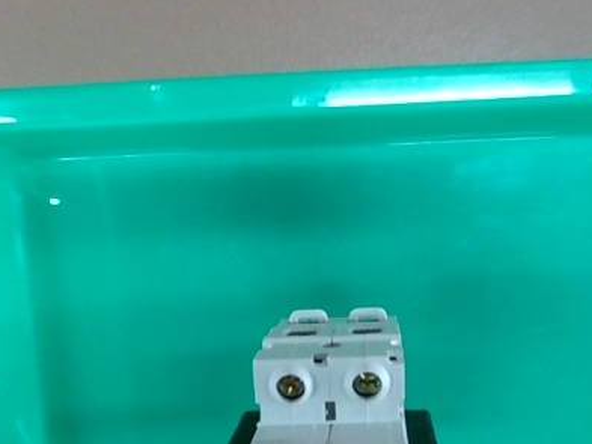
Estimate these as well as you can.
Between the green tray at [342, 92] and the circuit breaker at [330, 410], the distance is ten centimetres.
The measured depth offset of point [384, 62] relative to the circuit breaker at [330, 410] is eight centimetres.
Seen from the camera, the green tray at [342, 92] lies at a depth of nineteen centimetres.
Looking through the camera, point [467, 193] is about twenty-one centimetres away.
